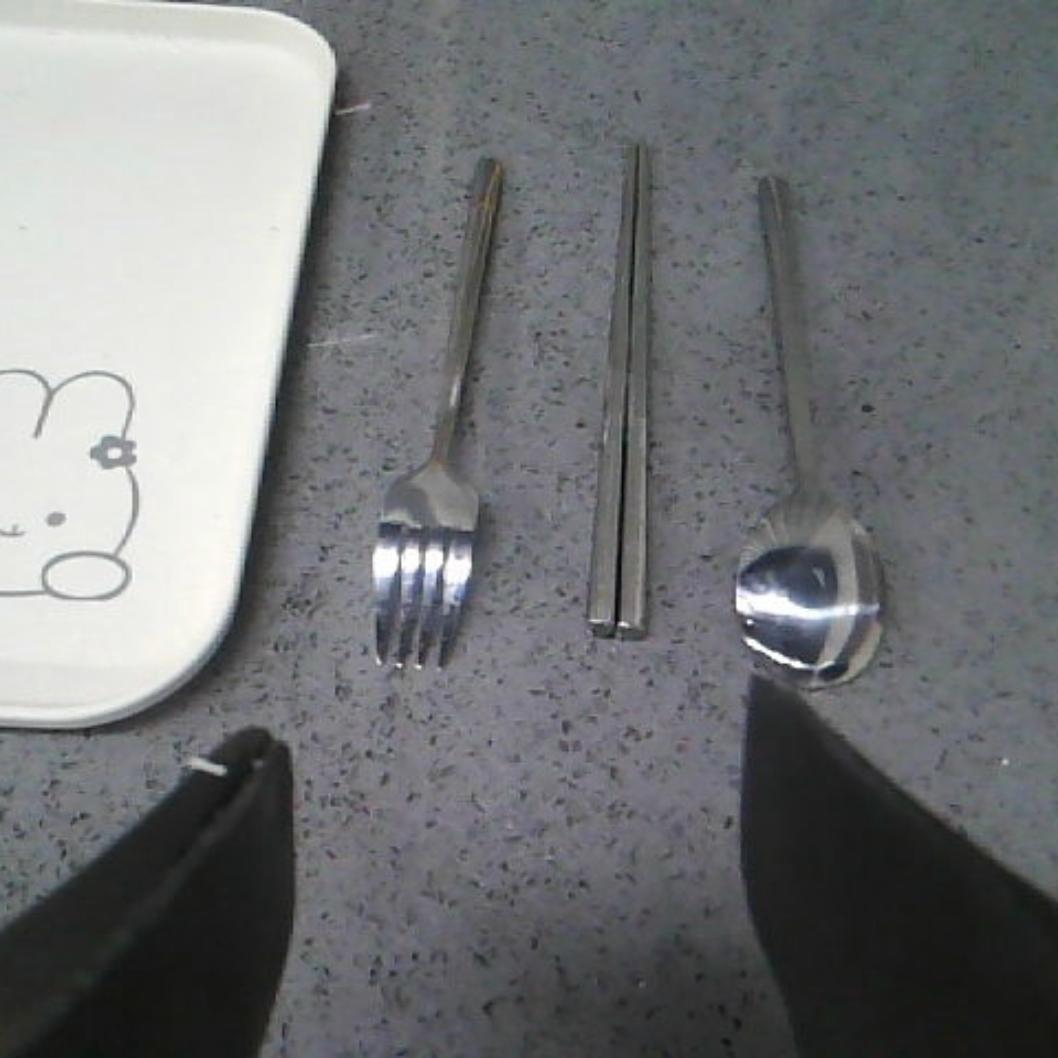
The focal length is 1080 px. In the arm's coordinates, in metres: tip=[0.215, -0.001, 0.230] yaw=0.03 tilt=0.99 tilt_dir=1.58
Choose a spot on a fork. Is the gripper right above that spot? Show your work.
Fork: at (424, 552)
Going straight down, the gripper lands at: (519, 1029)
Error right in the picture: about -0.022 m
Error up in the picture: about 0.107 m
Picture right, in the arm's axes = (cos(yaw), sin(yaw)) = (cos(0.03), sin(0.03)) = (1.000, 0.030)
Picture up, in the arm's axes = (-sin(yaw), cos(yaw)) = (-0.030, 1.000)
Move = error right * picture right + error up * picture up = -0.022 * (1.000, 0.030) + 0.107 * (-0.030, 1.000) = (-0.025, 0.106) m
New position = tip + move = (0.215, -0.001) + (-0.025, 0.106) = (0.190, 0.105) m
Length of the move = sqrt((-0.025)^2 + 0.106^2) = 0.109 m
Lined up (within 0.02 m)? 0.109 >= 0.02, so no
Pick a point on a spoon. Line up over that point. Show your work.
Spoon: at (810, 567)
Going straight down, the gripper lands at: (519, 1029)
Error right in the picture: about 0.075 m
Error up in the picture: about 0.104 m
Picture right, in the arm's axes = (cos(yaw), sin(yaw)) = (cos(0.03), sin(0.03)) = (1.000, 0.030)
Picture up, in the arm's axes = (-sin(yaw), cos(yaw)) = (-0.030, 1.000)
Move = error right * picture right + error up * picture up = 0.075 * (1.000, 0.030) + 0.104 * (-0.030, 1.000) = (0.072, 0.106) m
New position = tip + move = (0.215, -0.001) + (0.072, 0.106) = (0.287, 0.105) m
Length of the move = sqrt(0.072^2 + 0.106^2) = 0.128 m
Lined up before moving (within 0.02 m)? 0.128 >= 0.02, so no
